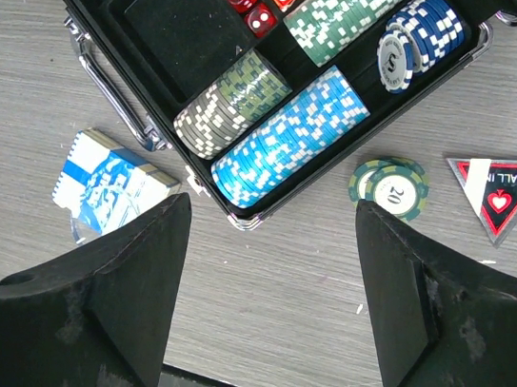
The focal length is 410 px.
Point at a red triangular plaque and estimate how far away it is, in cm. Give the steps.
Location: (502, 183)
Opposite edges: (498, 244), (501, 160)
Size in the image = √((501 - 498)² + (244 - 160)²) = 84 px
Physical size ≈ 6.0 cm
Depth = focal length × physical size / size in the image = 410 × 6.0 / 84 = 29.3 cm
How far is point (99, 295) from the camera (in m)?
0.076
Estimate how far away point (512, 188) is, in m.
0.273
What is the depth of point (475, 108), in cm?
27.9
